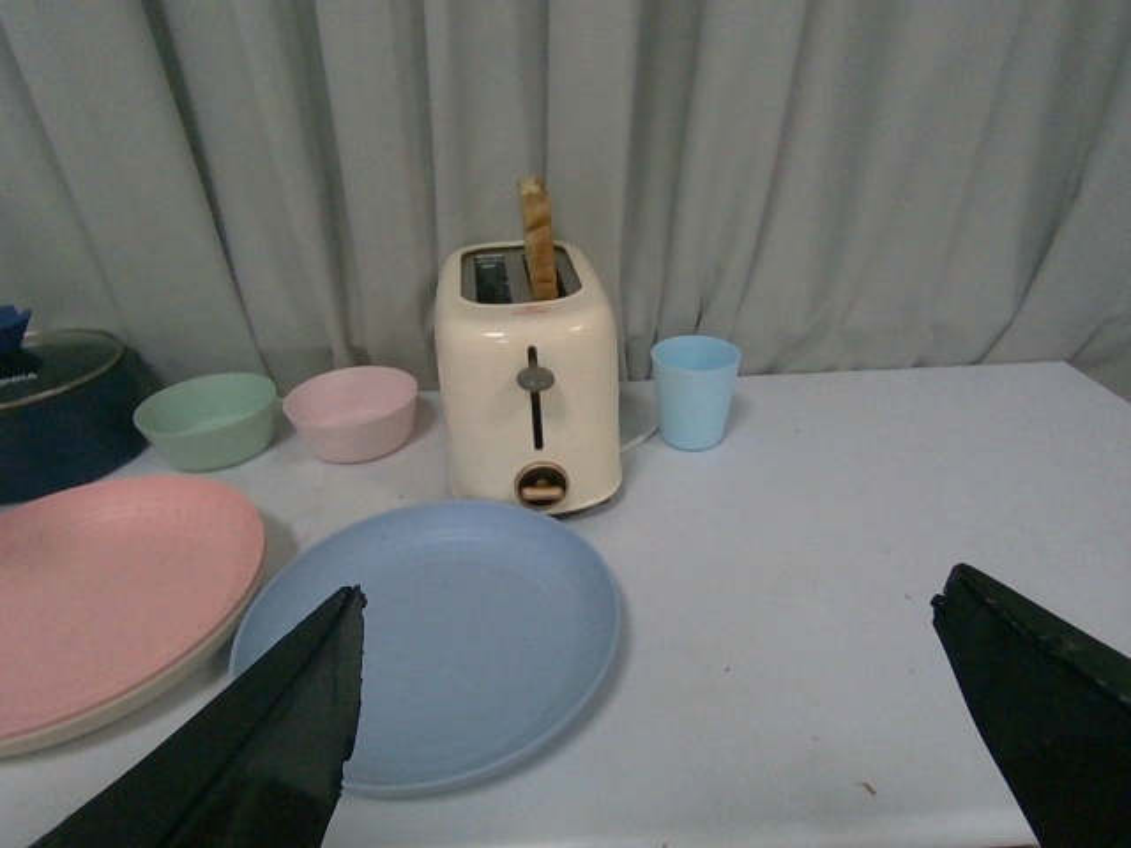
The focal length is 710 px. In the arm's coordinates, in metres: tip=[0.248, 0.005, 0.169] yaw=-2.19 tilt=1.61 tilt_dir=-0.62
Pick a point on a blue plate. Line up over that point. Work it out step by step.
Blue plate: at (433, 638)
Where the gripper would land: below the picture
Offset right in the picture: about -0.098 m
Offset up in the picture: about 0.246 m
Picture right, in the arm's axes = (cos(yaw), sin(yaw)) = (cos(-2.19), sin(-2.19)) = (-0.580, -0.814)
Picture up, in the arm's axes = (-sin(yaw), cos(yaw)) = (0.814, -0.580)
Move = offset right * picture right + offset up * picture up = -0.098 * (-0.580, -0.814) + 0.246 * (0.814, -0.580) = (0.257, -0.063) m
New position = tip + move = (0.248, 0.005) + (0.257, -0.063) = (0.505, -0.058) m
Length of the move = sqrt(0.257^2 + (-0.063)^2) = 0.265 m
Lined up to begin with (within 0.02 m)? 0.265 >= 0.02, so no
